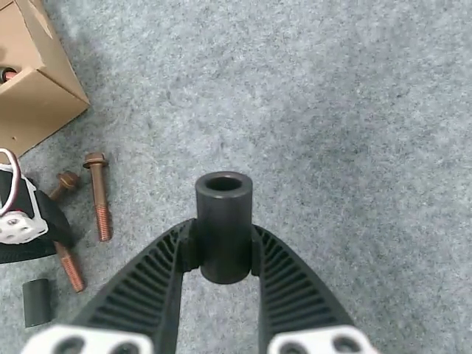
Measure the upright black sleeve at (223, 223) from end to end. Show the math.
Actual size ≈ 4.3 cm
Opposite edges: (223, 171), (223, 284)
Size in pixels = 284 - 171 = 113 px
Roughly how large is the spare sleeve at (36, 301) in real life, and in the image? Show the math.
Actual size ≈ 3.4 cm
Opposite edges: (35, 280), (39, 325)
Size in pixels = √((39 - 35)² + (325 - 280)²) = 45 px
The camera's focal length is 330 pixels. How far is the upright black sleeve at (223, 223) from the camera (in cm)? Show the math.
Depth = focal length · actual size / size in pixels = 330 · 4.3 / 113 = 12.6 cm
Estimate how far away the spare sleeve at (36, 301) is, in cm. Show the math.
Depth = focal length · actual size / size in pixels = 330 · 3.4 / 45 = 24.9 cm
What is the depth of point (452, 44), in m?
0.26
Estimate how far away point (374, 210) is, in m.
0.24
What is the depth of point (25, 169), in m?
0.31
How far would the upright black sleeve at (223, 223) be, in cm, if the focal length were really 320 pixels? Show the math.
Depth = focal length · actual size / size in pixels = 320 · 4.3 / 113 = 12.2 cm
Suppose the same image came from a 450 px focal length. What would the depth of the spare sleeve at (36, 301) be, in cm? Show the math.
Depth = focal length · actual size / size in pixels = 450 · 3.4 / 45 = 34.0 cm
